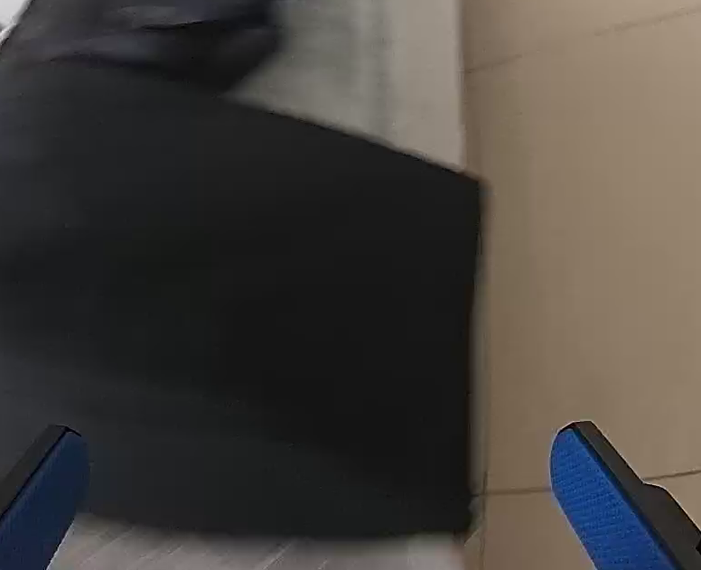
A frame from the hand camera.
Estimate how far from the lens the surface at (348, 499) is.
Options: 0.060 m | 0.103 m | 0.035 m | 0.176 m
0.176 m
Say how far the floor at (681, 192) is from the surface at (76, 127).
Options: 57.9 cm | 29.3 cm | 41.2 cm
57.9 cm
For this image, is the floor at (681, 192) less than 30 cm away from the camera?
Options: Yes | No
No
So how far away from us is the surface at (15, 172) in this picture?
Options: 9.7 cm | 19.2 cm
19.2 cm
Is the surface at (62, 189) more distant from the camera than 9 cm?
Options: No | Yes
Yes
